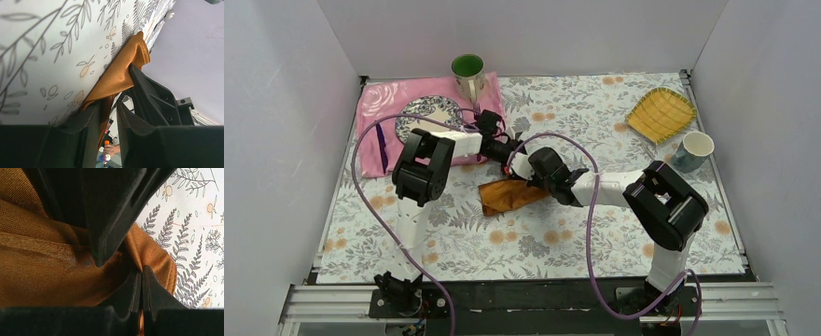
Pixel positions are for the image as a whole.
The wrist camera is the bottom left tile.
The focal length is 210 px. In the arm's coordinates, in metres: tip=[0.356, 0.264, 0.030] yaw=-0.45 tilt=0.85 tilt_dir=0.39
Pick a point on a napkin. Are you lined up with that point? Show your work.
Napkin: pixel (24, 268)
Where the gripper would land, going straight down: (132, 265)
Offset right in the picture ≈ -0.070 m
Offset up in the picture ≈ 0.016 m
Picture right, in the arm's axes = (cos(yaw), sin(yaw)) = (cos(-0.45), sin(-0.45)) = (0.900, -0.435)
Picture up, in the arm's axes = (-sin(yaw), cos(yaw)) = (0.435, 0.900)
Move = offset right * picture right + offset up * picture up = -0.070 * (0.900, -0.435) + 0.016 * (0.435, 0.900) = (-0.056, 0.045) m
Target = tip + move = (0.356, 0.264) + (-0.056, 0.045) = (0.300, 0.309) m
Length of the move = sqrt((-0.056)^2 + 0.045^2) = 0.072 m
Lined up (within 0.02 m)? 0.072 >= 0.02, so no
